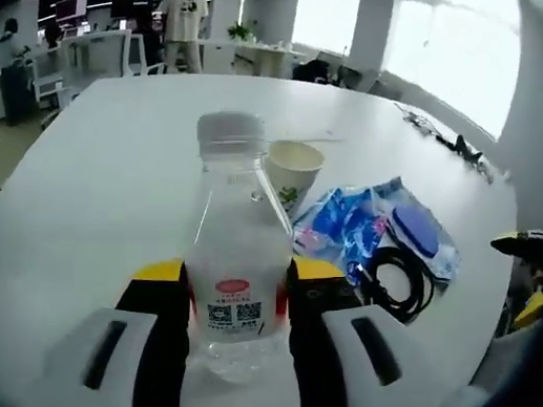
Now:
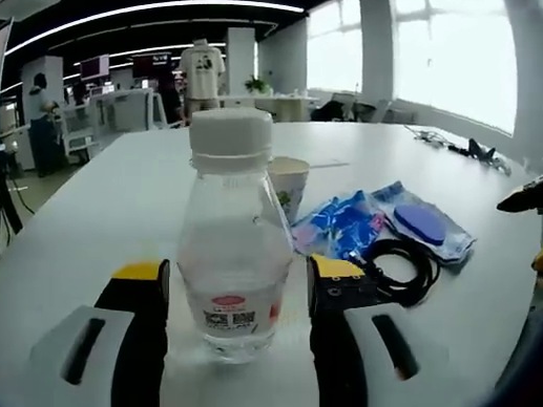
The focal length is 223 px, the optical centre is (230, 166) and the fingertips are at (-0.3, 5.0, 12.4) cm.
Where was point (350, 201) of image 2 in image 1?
[357, 201]
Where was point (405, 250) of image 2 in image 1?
[402, 260]
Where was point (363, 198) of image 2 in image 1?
[370, 198]
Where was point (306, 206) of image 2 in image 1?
[308, 199]
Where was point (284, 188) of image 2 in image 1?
[293, 185]
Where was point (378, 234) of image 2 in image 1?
[380, 240]
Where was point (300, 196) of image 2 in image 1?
[306, 192]
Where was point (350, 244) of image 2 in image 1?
[356, 254]
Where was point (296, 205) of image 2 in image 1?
[301, 200]
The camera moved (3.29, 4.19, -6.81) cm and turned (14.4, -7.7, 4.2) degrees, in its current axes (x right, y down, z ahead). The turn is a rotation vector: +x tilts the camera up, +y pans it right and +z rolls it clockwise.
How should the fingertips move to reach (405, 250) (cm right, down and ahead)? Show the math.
In image 1: (402, 260)
Lens distortion: too large to triangulate
Depth ≈ 20.8 cm
Right of the camera ≈ 22.8 cm
Down from the camera ≈ 10.9 cm
From the fingertips = (right, down, depth) - fingertips = (22.8, 10.9, 20.8) - (-0.3, 5.0, 12.4) = (23.1, 5.9, 8.4) cm
Between the fingers? no
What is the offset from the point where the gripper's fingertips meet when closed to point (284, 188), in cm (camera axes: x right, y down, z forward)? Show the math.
In image 1: (293, 185)
Lens distortion: small
With the camera's turn undone = (293, 185) rotated by (-14.4, 7.7, -4.2) degrees = (335, 240)
Disparity in y = 240 - 188 = 52 px
Pixels from centre = 240 - 166 = 74 px
Depth = (focal length · move down - pixels from centre · move ahead) / disparity = (223 · 4.19 - 74 · (-6.81)) / 52 = (934.37 - (-503.94)) / 52 = 1438.31 / 52 = 27.7 cm
Right of the camera = (x - centre x) · depth / focal length = (284 - 230) · 27.7 / 223 = 6.7 cm
Down from the camera = (y - centre y) · depth / focal length = (188 - 166) · 27.7 / 223 = 2.7 cm
From the fingertips = (right, down, depth) - fingertips = (6.7, 2.7, 27.7) - (-0.3, 5.0, 12.4) = (7.0, -2.3, 15.3) cm
Between the fingers? no
